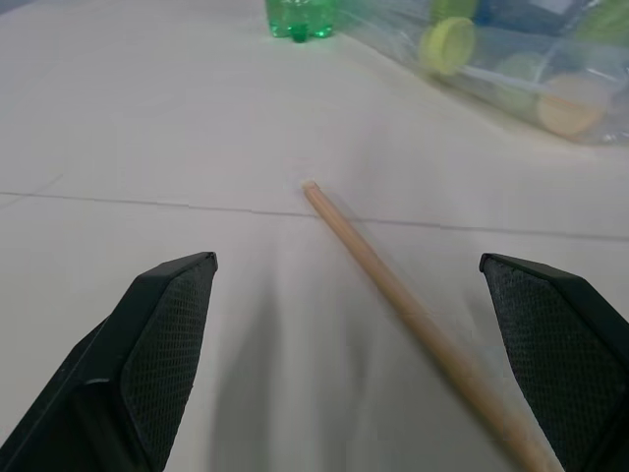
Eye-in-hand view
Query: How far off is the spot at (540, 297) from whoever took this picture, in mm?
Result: Relative to the camera, the spot at (540, 297) sits at a depth of 77 mm.
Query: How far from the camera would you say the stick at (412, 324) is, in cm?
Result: The distance from the camera to the stick at (412, 324) is 13 cm.
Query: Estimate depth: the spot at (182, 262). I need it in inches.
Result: The distance from the camera to the spot at (182, 262) is 4 in.
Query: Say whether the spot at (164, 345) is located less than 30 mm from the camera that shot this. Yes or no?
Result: no
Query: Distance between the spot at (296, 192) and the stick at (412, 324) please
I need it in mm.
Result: Straight-line distance, the spot at (296, 192) to the stick at (412, 324): 86 mm.
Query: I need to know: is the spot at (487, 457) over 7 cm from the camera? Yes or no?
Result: yes
